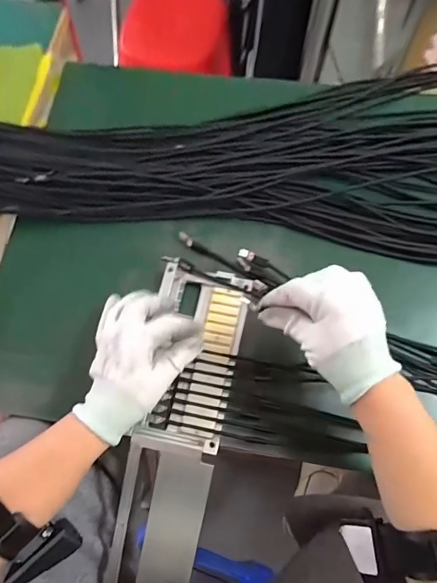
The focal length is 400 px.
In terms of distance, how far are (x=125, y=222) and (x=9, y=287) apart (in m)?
0.161

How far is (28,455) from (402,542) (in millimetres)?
322

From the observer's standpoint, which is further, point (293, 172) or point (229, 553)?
point (229, 553)

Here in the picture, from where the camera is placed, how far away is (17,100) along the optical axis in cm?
61.2

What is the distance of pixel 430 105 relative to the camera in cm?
58.7

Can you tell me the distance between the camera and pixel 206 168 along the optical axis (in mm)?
538

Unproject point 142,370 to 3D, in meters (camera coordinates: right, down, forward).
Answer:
(-0.070, 0.074, 0.356)

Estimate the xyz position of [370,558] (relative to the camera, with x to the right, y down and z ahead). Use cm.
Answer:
(12.8, 22.2, 29.9)

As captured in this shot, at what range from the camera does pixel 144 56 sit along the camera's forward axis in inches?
46.67

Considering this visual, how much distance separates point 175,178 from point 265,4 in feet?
2.167

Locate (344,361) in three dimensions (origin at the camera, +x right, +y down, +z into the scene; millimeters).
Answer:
(102, 61, 330)

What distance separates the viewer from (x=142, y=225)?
1.719 ft

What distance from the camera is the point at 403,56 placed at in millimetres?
1066

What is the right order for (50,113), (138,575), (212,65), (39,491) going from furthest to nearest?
(212,65) > (50,113) > (138,575) > (39,491)

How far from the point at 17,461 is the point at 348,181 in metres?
0.469

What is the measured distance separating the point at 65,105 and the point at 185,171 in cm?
22.0

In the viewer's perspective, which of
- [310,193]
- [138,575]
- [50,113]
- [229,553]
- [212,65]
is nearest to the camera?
[138,575]

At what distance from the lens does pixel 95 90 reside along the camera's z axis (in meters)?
0.632

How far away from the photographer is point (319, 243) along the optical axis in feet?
1.727

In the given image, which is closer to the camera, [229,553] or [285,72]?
[229,553]

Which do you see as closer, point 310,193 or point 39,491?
point 39,491

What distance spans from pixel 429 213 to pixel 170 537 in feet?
1.546

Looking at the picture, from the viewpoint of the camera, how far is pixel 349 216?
0.520 m
